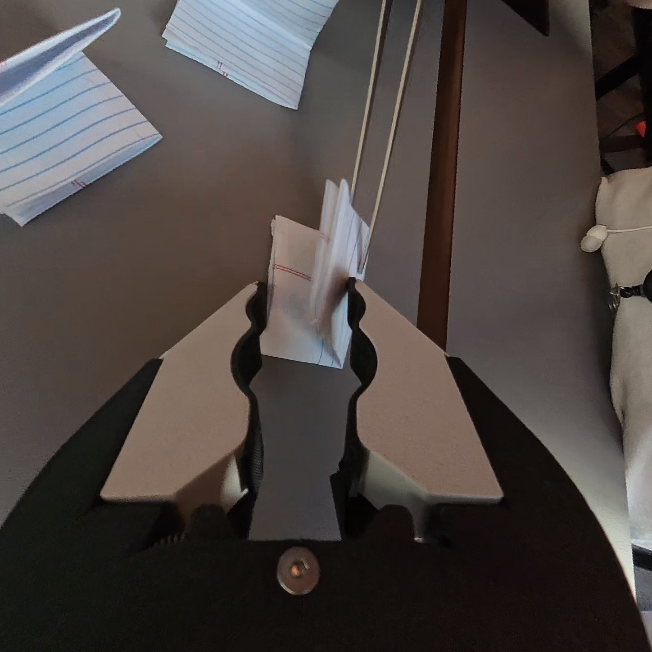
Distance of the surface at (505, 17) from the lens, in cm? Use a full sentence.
From the viewpoint of this photo, the surface at (505, 17) is 29.3cm away.
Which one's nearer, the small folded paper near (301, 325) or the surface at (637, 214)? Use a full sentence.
Comparing the small folded paper near (301, 325) and the surface at (637, 214), the smaller distance from the camera belongs to the small folded paper near (301, 325).
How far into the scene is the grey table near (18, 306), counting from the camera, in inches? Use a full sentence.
The depth of the grey table near (18, 306) is 4.5in.
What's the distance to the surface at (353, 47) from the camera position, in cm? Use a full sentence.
The range from the camera to the surface at (353, 47) is 20.8cm.
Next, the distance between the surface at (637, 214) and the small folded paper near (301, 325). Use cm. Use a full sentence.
The 3D distance between the surface at (637, 214) and the small folded paper near (301, 325) comes to 26.3cm.
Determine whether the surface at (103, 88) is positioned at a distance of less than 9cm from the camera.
no
